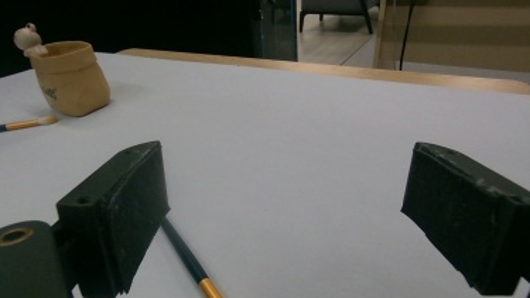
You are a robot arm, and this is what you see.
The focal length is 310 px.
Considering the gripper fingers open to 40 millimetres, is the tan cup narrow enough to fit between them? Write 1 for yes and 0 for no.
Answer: 0
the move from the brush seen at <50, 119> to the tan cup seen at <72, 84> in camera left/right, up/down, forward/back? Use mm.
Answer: Right 37 millimetres; up 41 millimetres; back 12 millimetres.
